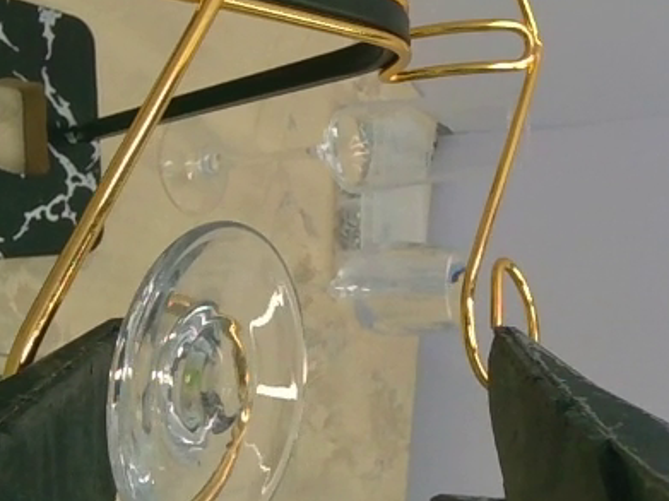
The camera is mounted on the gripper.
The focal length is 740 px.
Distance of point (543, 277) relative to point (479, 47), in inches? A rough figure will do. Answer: 12 inches
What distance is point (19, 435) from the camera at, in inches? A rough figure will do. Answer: 4 inches
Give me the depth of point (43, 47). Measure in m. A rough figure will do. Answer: 0.41 meters
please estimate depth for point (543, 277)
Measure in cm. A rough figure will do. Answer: 93 centimeters
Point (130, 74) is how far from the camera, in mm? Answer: 493 millimeters
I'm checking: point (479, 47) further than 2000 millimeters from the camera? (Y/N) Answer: N
